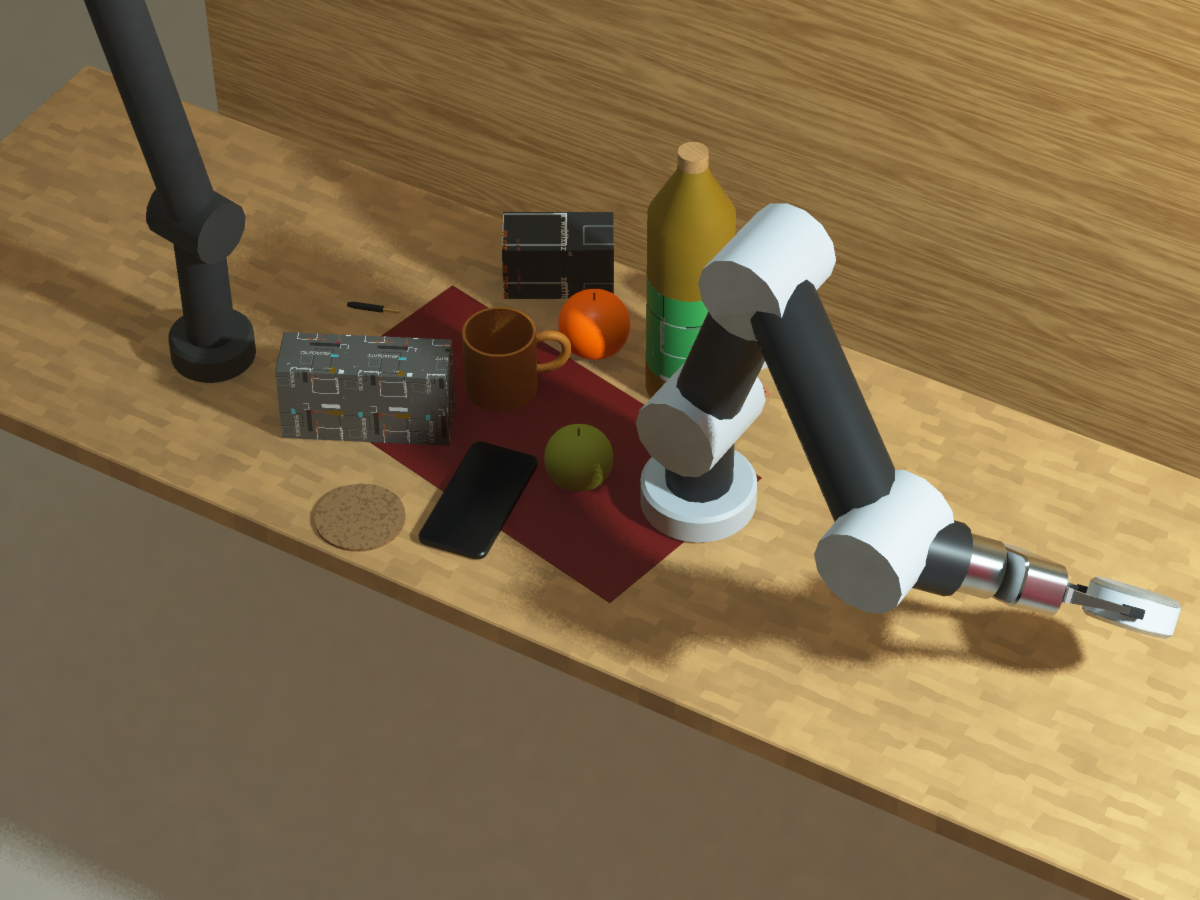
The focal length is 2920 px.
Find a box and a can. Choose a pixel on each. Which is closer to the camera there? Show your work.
Box: at (557, 254), depth ≈ 310.1 cm
Can: at (1152, 603), depth ≈ 262.4 cm
Comparison: 262.4 < 310.1
Closer to the camera: can
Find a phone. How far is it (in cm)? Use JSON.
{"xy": [478, 500], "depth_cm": 291.9}
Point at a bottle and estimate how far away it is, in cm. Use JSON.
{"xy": [679, 259], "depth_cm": 287.4}
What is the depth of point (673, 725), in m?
3.660
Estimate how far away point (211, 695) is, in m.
3.697
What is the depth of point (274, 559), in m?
3.864
